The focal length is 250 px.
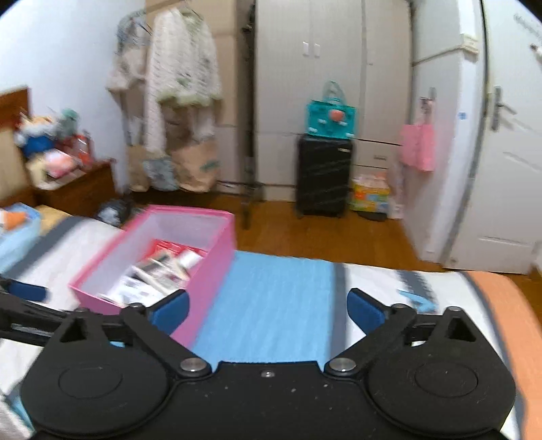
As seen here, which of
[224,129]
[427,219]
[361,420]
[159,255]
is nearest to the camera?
[361,420]

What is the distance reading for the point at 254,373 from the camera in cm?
5.5

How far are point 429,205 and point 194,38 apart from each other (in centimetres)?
170.5

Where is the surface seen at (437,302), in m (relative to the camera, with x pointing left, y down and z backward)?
(-0.340, 0.134, -0.411)

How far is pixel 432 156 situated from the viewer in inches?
44.16

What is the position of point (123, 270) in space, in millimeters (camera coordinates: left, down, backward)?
(308, 76, -473)

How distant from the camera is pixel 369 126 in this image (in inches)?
59.73

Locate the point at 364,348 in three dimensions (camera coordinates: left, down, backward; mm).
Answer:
(-27, 32, -63)

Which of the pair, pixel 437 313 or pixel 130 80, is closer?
pixel 437 313

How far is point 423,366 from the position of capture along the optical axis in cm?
4.9

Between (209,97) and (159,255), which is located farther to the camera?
(209,97)

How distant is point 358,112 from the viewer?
147.3 centimetres

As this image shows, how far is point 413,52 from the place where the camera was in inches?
46.85

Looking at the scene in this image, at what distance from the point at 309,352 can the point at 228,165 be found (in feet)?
5.535

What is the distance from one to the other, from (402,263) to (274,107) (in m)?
1.246

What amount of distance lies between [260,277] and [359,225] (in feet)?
4.131

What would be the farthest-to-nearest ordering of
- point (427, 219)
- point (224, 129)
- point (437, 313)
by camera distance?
point (224, 129)
point (427, 219)
point (437, 313)

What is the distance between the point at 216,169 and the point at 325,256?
94.6 centimetres

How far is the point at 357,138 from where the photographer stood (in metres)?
1.571

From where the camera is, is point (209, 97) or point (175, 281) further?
point (209, 97)

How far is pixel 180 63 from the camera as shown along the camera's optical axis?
1107mm

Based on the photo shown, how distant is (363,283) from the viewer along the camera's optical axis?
1.592 feet

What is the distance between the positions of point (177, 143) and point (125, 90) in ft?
2.006
